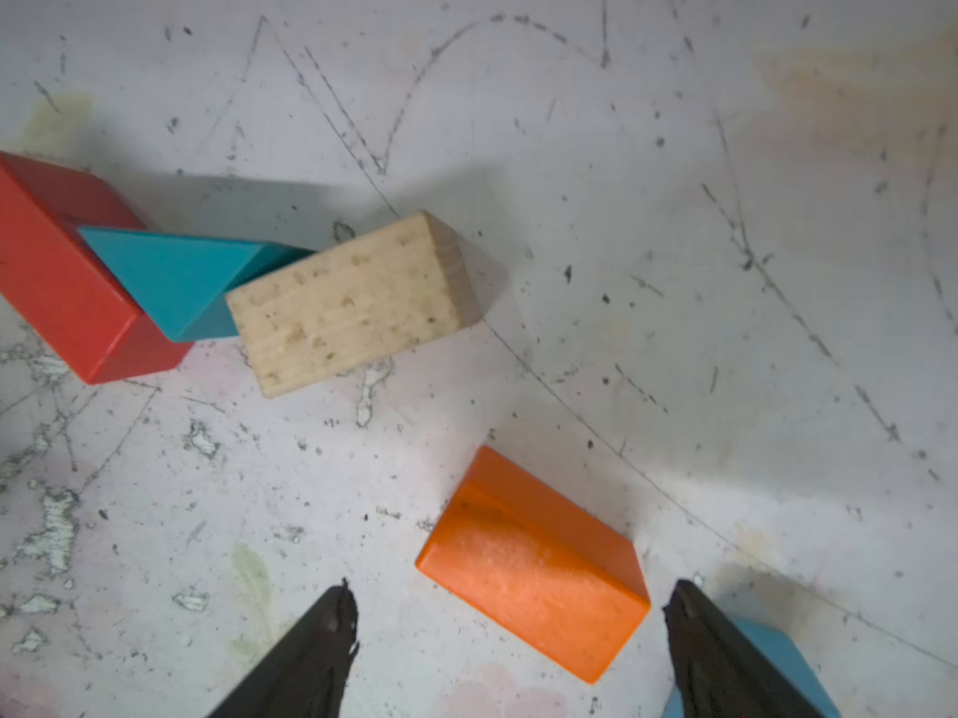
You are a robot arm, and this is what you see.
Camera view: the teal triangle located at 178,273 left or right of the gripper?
Left.
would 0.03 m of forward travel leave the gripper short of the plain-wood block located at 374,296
Yep.
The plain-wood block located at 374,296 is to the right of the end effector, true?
Nope.
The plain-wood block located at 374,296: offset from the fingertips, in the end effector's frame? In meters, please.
0.034 m to the left, 0.055 m up, 0.042 m forward.
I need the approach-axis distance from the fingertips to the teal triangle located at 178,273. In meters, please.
Around 0.049 m.
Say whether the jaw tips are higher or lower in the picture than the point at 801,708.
Higher.
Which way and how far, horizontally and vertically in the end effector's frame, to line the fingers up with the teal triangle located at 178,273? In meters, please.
0.089 m to the left, 0.059 m up.
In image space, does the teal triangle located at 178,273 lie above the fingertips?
Yep.
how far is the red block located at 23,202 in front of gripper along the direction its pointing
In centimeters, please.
Around 5.9 cm.
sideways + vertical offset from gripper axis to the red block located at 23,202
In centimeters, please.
13.4 cm to the left, 7.5 cm up.
